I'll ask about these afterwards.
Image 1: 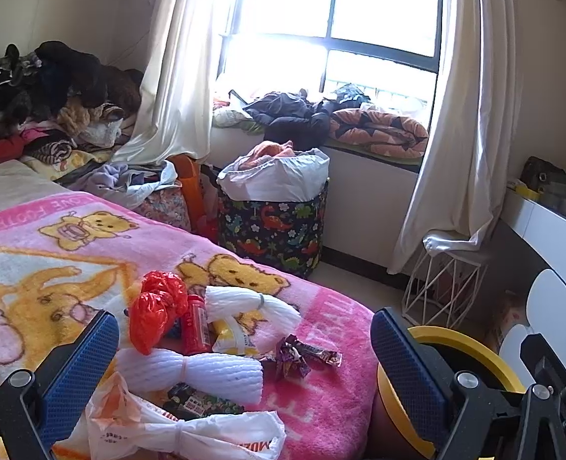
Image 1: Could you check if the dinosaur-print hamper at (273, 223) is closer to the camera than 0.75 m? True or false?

False

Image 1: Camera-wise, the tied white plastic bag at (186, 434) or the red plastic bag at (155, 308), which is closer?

The tied white plastic bag

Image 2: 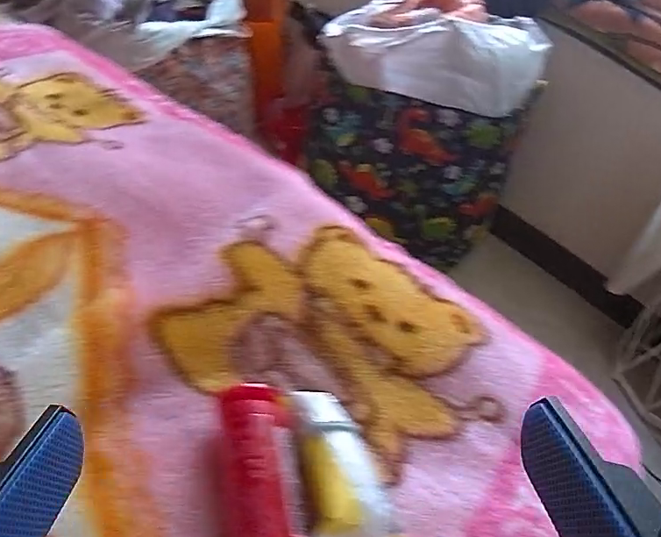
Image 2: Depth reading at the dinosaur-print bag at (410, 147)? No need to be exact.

1.1 m

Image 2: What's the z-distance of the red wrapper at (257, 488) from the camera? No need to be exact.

0.2 m

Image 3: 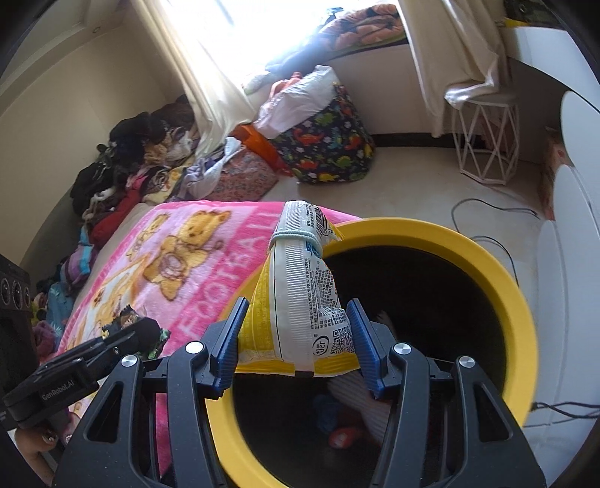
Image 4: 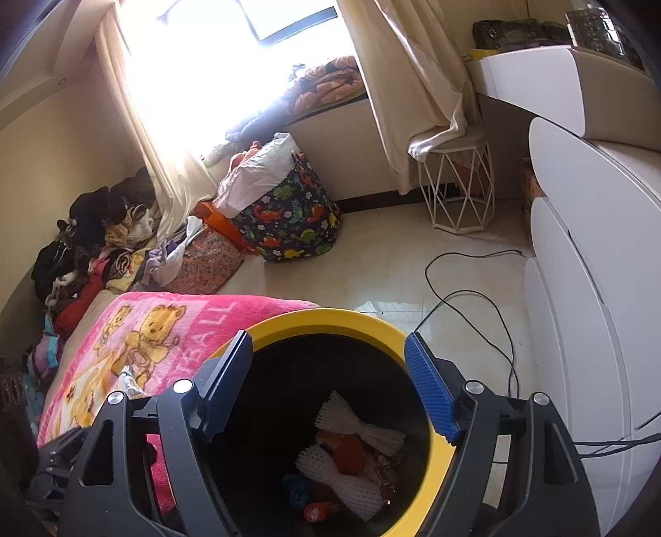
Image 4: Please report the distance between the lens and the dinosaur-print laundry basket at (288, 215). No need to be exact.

1.2 m

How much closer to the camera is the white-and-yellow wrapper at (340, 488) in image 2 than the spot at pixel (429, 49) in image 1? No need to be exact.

1.6 m

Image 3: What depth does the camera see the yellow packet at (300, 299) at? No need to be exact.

0.1 m

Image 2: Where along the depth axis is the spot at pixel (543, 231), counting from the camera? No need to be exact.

1.5 m

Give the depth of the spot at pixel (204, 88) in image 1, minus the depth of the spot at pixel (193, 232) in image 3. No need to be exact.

1.2 m

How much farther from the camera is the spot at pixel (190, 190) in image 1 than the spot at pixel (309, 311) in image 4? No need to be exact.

1.4 m

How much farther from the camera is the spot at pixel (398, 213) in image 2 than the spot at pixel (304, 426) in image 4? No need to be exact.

0.9 m

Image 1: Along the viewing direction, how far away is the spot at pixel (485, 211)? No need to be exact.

1.1 m

